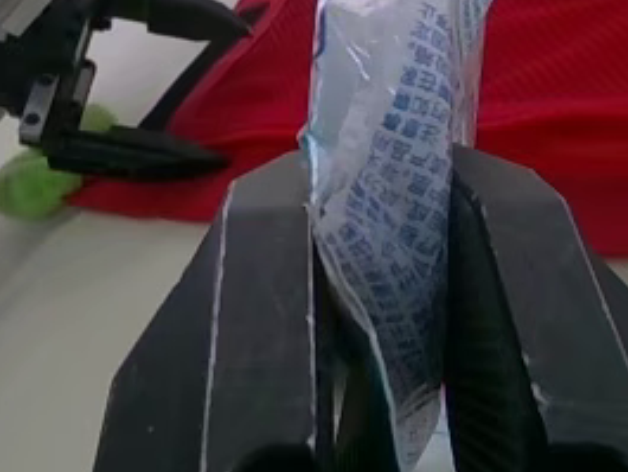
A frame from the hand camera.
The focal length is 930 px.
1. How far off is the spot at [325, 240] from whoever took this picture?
The spot at [325, 240] sits about 69 millimeters away.
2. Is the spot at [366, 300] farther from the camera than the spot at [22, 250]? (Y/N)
N
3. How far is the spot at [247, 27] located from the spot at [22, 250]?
153 millimeters or so.
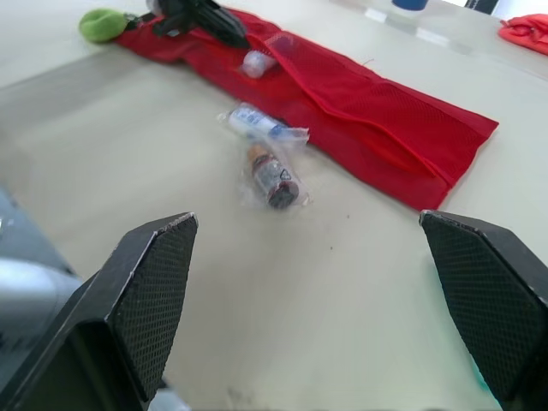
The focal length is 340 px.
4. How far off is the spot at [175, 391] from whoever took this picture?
The spot at [175, 391] sits about 186 millimeters away.
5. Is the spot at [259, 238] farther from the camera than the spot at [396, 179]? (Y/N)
N
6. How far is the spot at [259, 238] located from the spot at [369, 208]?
98 millimeters or so.
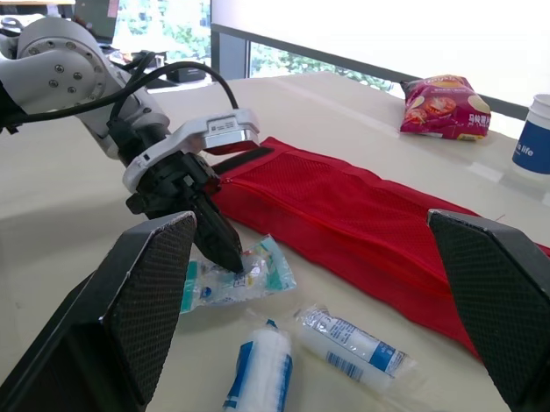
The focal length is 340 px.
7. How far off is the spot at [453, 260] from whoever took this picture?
The spot at [453, 260] sits about 89 millimeters away.
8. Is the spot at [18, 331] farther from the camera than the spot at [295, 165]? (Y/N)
N
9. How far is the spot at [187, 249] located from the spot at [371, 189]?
331 millimeters or so.
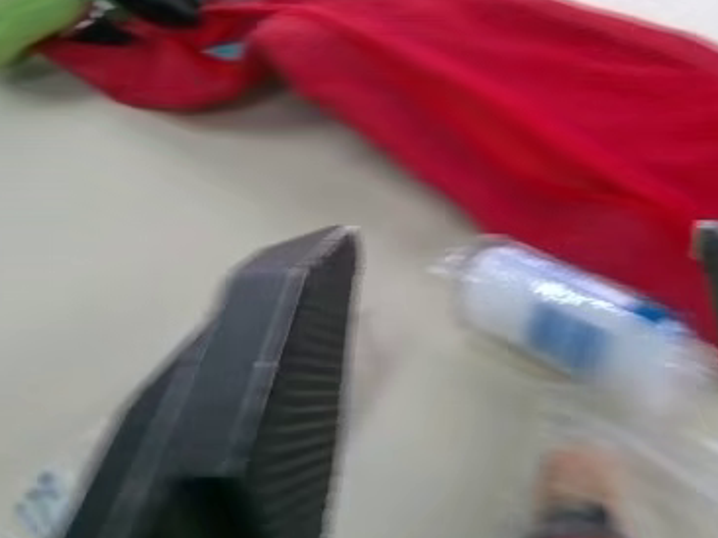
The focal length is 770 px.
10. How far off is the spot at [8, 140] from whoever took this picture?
The spot at [8, 140] sits about 346 millimeters away.
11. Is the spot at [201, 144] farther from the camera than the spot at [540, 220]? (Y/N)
Y
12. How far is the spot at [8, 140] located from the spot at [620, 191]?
259 millimeters or so.
